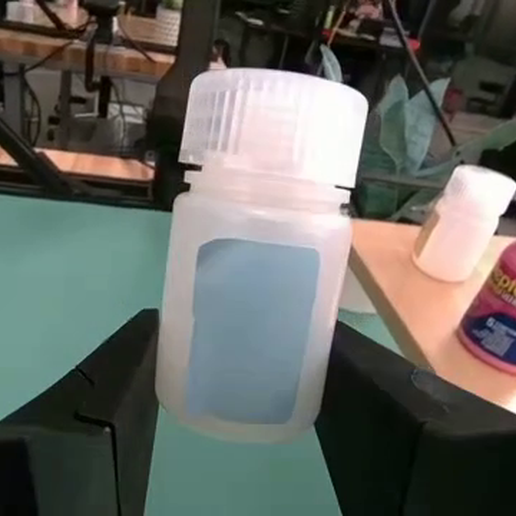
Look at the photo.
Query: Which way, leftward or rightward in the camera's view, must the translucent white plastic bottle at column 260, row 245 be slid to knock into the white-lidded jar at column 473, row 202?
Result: rightward
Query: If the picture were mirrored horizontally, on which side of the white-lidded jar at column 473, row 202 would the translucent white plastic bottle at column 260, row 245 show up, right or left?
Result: right
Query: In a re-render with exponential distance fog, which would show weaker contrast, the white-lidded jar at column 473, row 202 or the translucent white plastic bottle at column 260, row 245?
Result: the white-lidded jar
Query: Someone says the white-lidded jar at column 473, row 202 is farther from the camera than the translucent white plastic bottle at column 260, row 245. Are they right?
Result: yes
